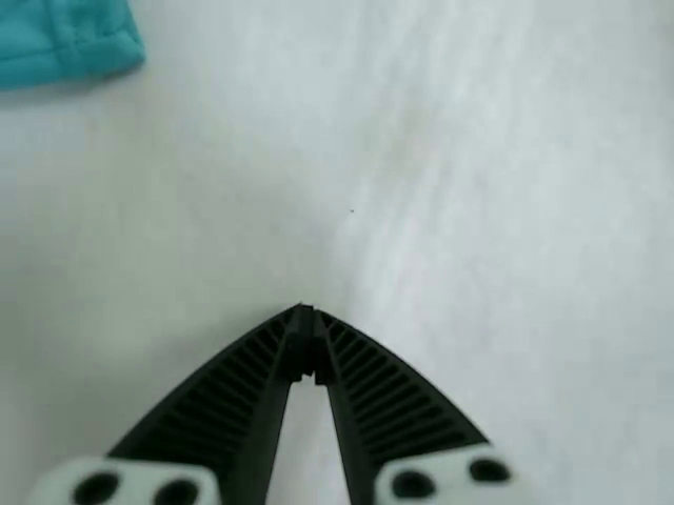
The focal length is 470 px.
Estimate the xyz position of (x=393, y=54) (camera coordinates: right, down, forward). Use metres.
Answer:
(0.015, -0.052, 0.125)

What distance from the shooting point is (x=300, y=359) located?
11.7 cm

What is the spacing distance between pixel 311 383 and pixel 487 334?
0.052m

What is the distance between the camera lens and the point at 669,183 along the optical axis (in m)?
0.122

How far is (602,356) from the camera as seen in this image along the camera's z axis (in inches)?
5.06

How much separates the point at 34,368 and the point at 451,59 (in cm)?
15.2

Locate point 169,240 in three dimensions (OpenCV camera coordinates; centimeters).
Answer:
(-4.8, -0.3, 13.7)

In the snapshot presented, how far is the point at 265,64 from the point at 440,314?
83 millimetres

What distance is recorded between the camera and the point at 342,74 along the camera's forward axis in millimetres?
127

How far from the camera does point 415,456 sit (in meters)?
0.079

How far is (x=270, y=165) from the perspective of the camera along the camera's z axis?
0.132 meters

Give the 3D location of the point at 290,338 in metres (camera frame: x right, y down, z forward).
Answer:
(-0.011, 0.021, 0.113)

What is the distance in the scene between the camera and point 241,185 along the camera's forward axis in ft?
0.437

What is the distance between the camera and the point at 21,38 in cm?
11.8

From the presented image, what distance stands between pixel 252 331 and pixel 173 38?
0.083m

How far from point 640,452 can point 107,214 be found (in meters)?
0.164

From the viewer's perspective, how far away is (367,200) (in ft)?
0.426
